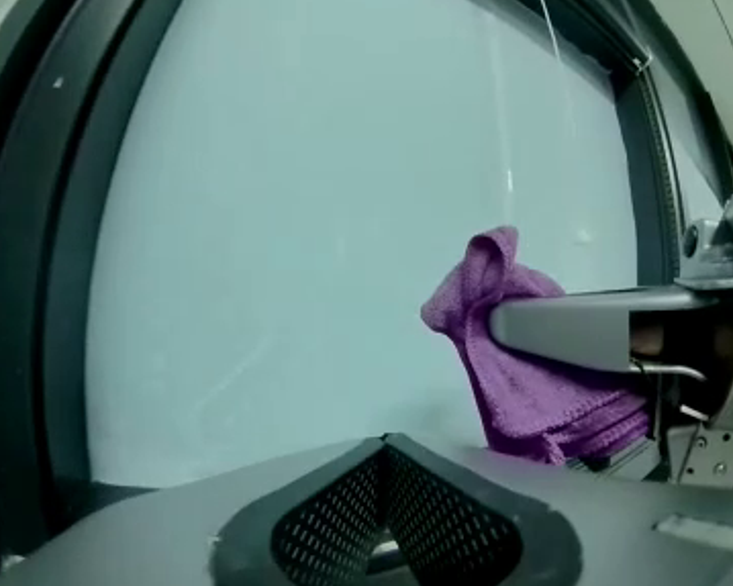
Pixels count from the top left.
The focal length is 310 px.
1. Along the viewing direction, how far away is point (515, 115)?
363 mm
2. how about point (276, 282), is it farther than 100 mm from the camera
Yep
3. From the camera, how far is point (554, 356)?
133 mm
